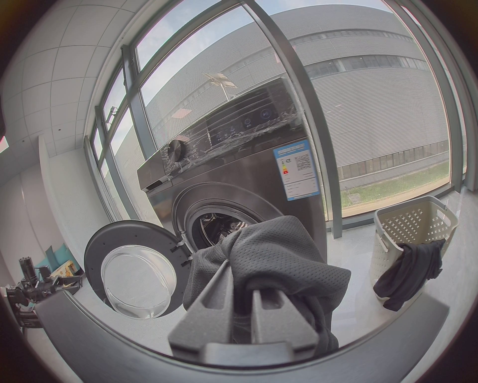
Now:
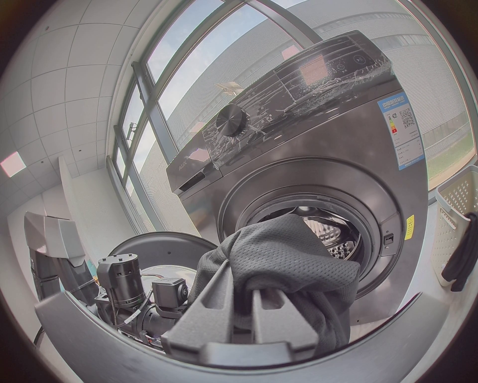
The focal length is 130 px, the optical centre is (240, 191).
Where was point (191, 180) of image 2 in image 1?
[153, 184]
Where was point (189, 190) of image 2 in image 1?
[152, 190]
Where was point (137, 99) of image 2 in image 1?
[121, 84]
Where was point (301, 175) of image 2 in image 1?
[219, 193]
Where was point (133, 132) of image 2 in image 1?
[113, 115]
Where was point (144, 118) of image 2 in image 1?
[124, 104]
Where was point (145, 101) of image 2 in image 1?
[128, 88]
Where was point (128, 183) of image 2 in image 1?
[103, 165]
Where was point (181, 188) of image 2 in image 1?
[147, 187]
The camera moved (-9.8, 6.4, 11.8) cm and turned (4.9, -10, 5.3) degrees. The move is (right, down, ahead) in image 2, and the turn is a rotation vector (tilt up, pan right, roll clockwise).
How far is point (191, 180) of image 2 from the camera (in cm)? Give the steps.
Same point in image 1: (153, 184)
Lens distortion: too large to triangulate
Estimated depth ~ 32.7 cm
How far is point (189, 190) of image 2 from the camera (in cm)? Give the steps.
Same point in image 1: (152, 190)
Lens distortion: too large to triangulate
Estimated depth ~ 35.4 cm
